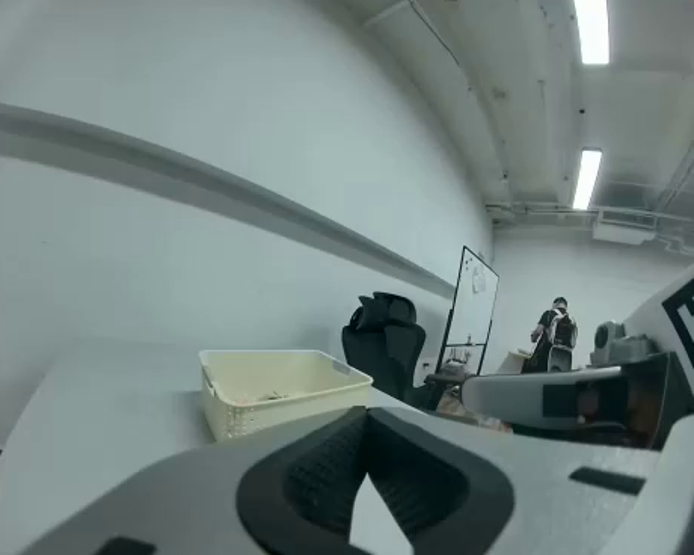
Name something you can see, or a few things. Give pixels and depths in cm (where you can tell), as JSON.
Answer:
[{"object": "person", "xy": [555, 328]}, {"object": "basket", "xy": [282, 382], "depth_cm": 61.4}]

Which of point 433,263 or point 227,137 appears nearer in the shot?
point 227,137

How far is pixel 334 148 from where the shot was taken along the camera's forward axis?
1245mm

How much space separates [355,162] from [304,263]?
70.4 cm

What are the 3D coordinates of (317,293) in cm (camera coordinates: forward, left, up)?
(142.0, 18.5, -9.8)

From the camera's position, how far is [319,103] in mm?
1137

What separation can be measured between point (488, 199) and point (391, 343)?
320.3 centimetres

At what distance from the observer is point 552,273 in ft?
10.237

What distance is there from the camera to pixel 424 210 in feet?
6.494

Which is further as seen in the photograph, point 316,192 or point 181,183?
point 316,192

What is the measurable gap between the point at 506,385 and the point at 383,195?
1.615 meters

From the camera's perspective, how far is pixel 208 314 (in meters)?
0.996

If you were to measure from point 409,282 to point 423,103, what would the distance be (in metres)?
1.757

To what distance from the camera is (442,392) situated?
1148 millimetres

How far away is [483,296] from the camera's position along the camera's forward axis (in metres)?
2.246

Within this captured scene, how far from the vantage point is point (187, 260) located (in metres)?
0.921

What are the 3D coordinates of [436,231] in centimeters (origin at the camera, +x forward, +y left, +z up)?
(218.2, -89.4, 47.7)

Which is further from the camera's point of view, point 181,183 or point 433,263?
point 433,263
